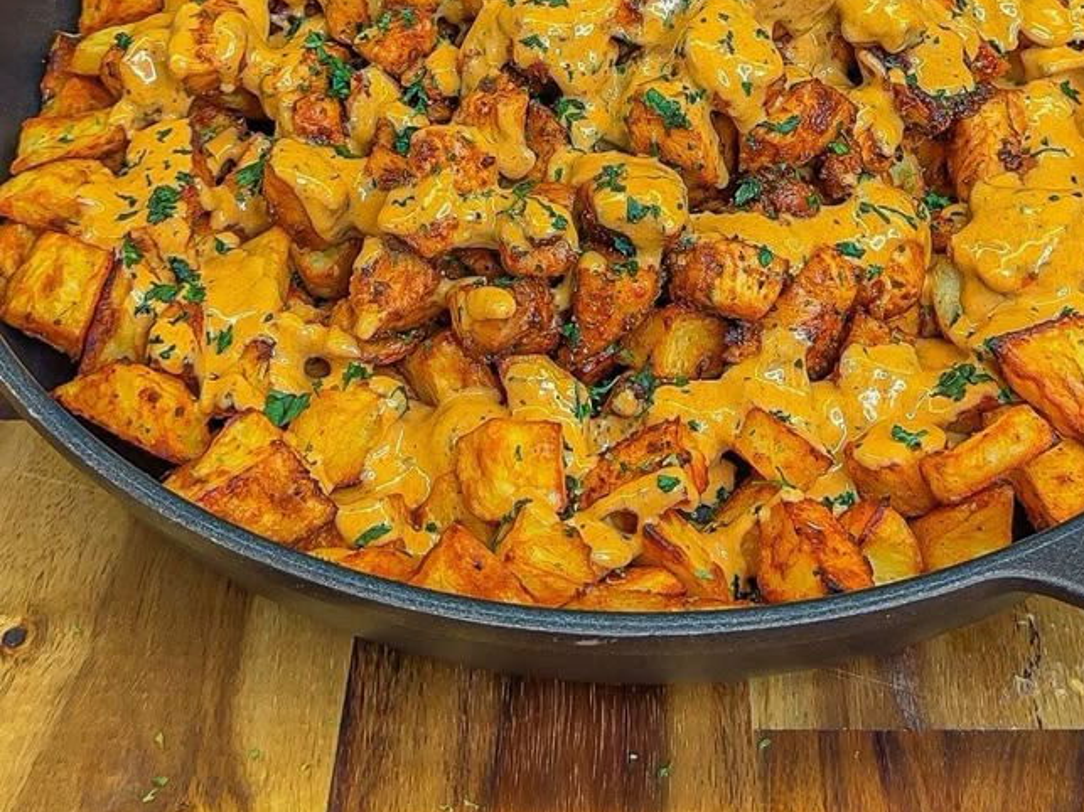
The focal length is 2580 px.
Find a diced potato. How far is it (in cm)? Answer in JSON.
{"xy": [257, 482], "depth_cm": 61.6}
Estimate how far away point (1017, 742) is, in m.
0.63
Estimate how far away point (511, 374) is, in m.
0.65
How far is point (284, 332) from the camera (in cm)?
66.0
